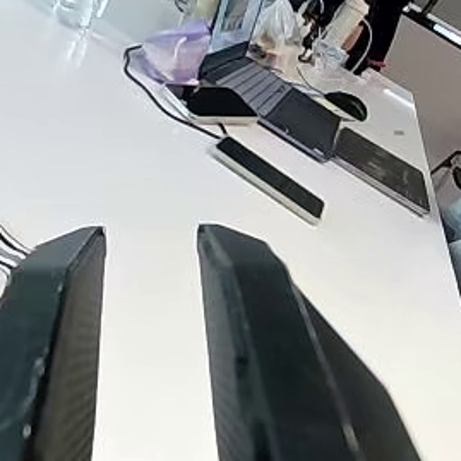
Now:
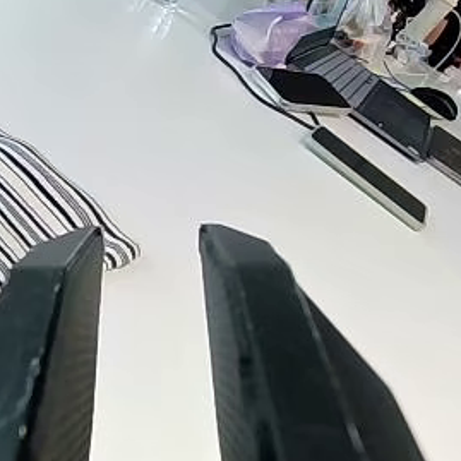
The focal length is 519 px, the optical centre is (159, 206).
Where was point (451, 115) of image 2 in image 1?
[362, 116]
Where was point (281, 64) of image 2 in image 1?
[193, 80]
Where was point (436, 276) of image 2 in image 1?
[331, 266]
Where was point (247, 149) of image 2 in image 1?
[154, 164]
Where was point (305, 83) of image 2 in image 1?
[215, 96]
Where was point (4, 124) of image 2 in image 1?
out of view
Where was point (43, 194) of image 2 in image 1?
out of view
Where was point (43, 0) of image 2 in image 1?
out of view
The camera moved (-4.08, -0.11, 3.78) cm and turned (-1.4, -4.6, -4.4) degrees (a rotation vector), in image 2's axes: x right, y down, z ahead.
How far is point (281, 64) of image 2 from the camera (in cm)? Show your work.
Same point in image 1: (193, 80)
Lens distortion: small
Corrected for the turn = (193, 80) rotated by (1.4, 4.6, 4.4) degrees = (246, 70)
Shift in x = 246 - 281 = -35 px
Pixels from centre = 246 - 159 = 87 px
Depth = (focal length * move right - pixels from centre * move ahead) / shift = (519 * (-4.08) - 87 * 3.78) / (-35) = (-2117.52 - 328.86) / (-35) = -2446.38 / (-35) = 69.9 cm
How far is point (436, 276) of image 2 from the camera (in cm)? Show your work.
Same point in image 1: (331, 266)
Lens distortion: small
Corrected for the turn = (331, 266) rotated by (1.4, 4.6, 4.4) degrees = (373, 270)
Shift in x = 373 - 436 = -63 px
Pixels from centre = 373 - 159 = 214 px
Depth = (focal length * move right - pixels from centre * move ahead) / shift = (519 * (-4.08) - 214 * 3.78) / (-63) = (-2117.52 - 808.92) / (-63) = -2926.44 / (-63) = 46.5 cm
